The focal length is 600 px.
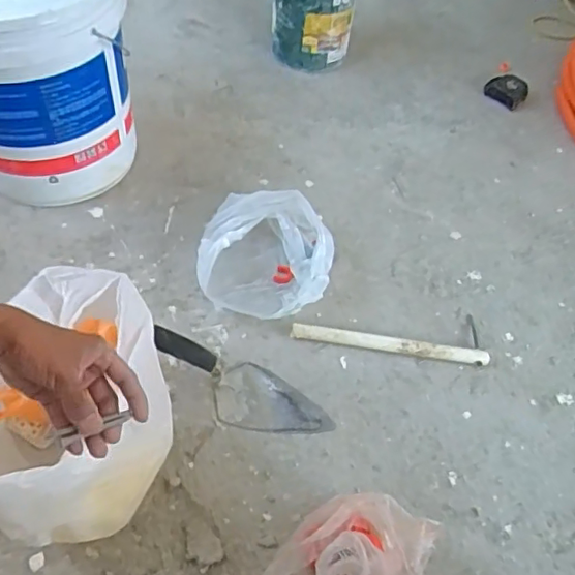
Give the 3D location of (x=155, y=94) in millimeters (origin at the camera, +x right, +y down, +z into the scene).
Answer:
(-264, -387, 1195)

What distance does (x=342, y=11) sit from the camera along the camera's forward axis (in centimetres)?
119.1

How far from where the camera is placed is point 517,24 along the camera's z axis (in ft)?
4.72

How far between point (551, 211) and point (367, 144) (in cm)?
35.2

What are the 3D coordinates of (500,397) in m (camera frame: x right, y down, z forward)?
(0.290, 0.150, 0.813)

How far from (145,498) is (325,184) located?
0.61 metres

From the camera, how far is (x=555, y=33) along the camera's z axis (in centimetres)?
140.7

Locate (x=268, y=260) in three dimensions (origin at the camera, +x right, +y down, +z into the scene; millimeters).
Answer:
(-30, -43, 940)

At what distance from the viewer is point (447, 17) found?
147.0 cm

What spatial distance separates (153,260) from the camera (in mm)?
929

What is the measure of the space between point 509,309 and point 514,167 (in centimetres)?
34.6

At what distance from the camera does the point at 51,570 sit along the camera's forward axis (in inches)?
25.75

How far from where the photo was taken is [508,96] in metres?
1.22

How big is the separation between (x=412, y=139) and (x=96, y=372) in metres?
0.82

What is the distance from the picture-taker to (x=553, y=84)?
1.29 metres

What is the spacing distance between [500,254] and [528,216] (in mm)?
114

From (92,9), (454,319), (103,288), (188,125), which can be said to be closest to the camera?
(103,288)

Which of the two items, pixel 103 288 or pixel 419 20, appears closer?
pixel 103 288

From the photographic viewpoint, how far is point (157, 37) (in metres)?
1.33

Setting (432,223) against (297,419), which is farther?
(432,223)

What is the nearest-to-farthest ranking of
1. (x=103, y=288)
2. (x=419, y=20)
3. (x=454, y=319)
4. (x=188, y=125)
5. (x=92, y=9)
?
1. (x=103, y=288)
2. (x=92, y=9)
3. (x=454, y=319)
4. (x=188, y=125)
5. (x=419, y=20)

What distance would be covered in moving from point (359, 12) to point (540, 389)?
103.9 centimetres
